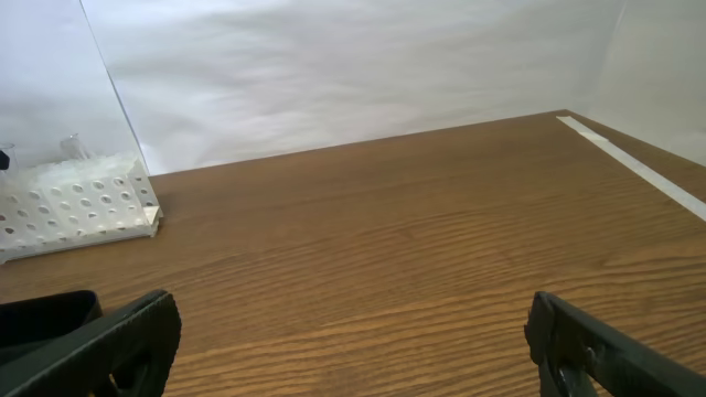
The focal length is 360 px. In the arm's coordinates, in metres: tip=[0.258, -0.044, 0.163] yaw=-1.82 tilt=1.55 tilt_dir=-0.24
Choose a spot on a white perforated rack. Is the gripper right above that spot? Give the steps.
White perforated rack: pixel (96, 208)
Where the gripper would land: below the picture
Gap right in the picture ~ -0.322 m
Gap up in the picture ~ 0.288 m
Picture right, in the arm's axes = (cos(yaw), sin(yaw)) = (cos(-1.82), sin(-1.82)) = (-0.247, -0.969)
Picture up, in the arm's axes = (-sin(yaw), cos(yaw)) = (0.969, -0.247)
Move = gap right * picture right + gap up * picture up = -0.322 * (-0.247, -0.969) + 0.288 * (0.969, -0.247) = (0.359, 0.241) m
New position = tip + move = (0.258, -0.044) + (0.359, 0.241) = (0.617, 0.197) m
Length of the move = sqrt(0.359**2 + 0.241**2) = 0.432 m
Lined up (within 0.02 m)? 0.432 >= 0.02, so no
